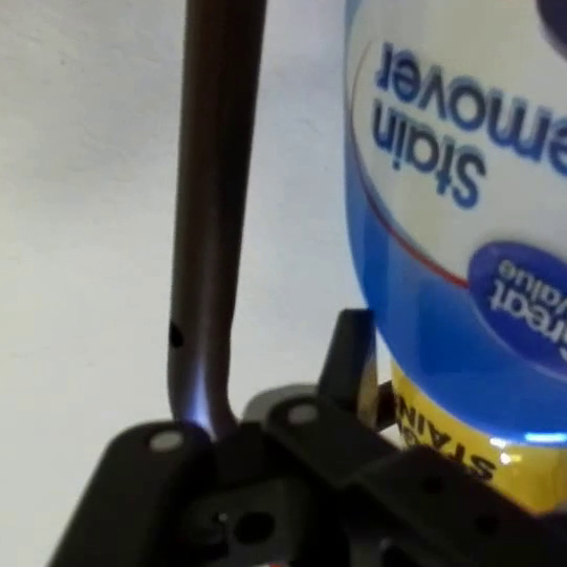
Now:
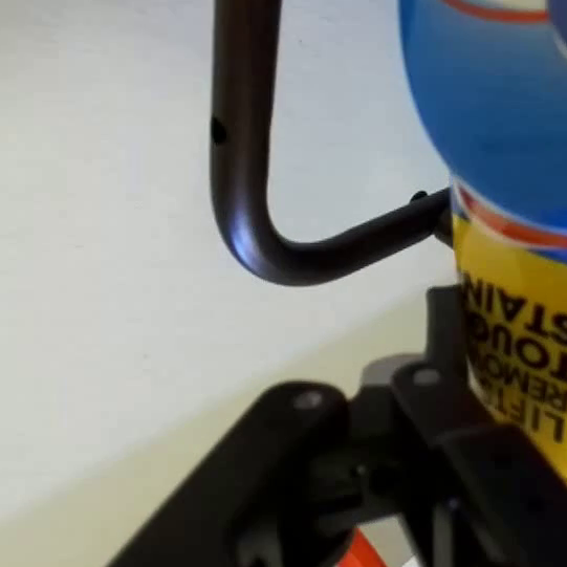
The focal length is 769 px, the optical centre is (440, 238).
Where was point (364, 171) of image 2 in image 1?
hidden
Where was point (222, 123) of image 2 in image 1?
[179, 328]
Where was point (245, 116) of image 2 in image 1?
[202, 319]
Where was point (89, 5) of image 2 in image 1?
[118, 137]
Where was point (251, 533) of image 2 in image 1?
on the gripper
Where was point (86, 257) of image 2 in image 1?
[98, 376]
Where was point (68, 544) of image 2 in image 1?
out of view
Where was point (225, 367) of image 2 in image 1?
hidden
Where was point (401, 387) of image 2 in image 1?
on the gripper
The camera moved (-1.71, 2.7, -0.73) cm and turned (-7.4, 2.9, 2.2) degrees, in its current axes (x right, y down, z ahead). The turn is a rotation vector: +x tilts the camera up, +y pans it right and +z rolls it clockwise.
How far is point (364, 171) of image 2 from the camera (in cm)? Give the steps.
Same point in image 1: hidden, so can't triangulate
Depth by eye ≈ 79.1 cm
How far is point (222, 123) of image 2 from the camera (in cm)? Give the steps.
Same point in image 1: (179, 328)
Lens distortion: small
Without the rotation = (179, 328) rotated by (7.4, -2.9, -2.2) degrees = (139, 240)
Disparity in y = 240 − 123 = 117 px
Pixels from centre = 240 − 238 = 2 px
Depth = (focal length × move down − pixels from centre × move ahead) / disparity = (769 × 2.7 − 2 × (-0.73)) / 117 = (2076.3 − (-1.46)) / 117 = 2077.76 / 117 = 17.8 cm
